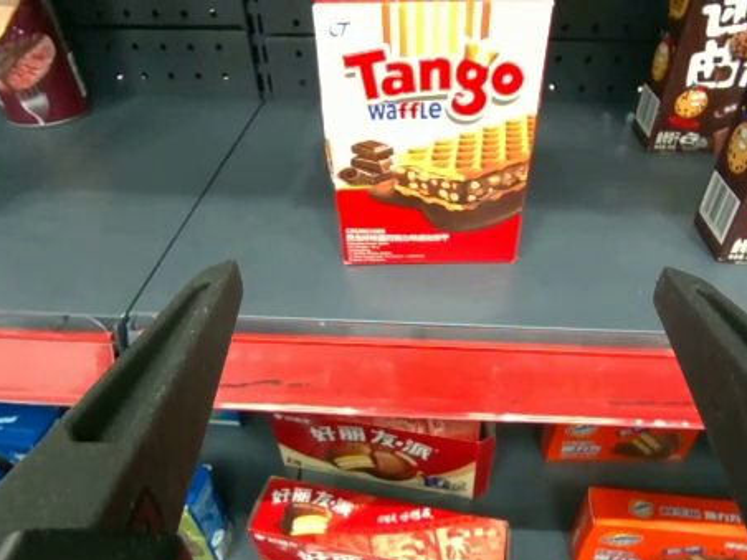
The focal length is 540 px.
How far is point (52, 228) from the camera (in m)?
0.317
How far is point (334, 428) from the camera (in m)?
0.570
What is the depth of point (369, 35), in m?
0.218
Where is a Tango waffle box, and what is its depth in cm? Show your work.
Position in the image: (433, 132)
Opposite edges: (324, 132), (534, 132)
Span in pixels = 534 − 324 = 210 px
Actual span ≈ 9.4 cm
Depth = focal length × actual span / span in pixels = 540 × 9.4 / 210 = 24.2 cm
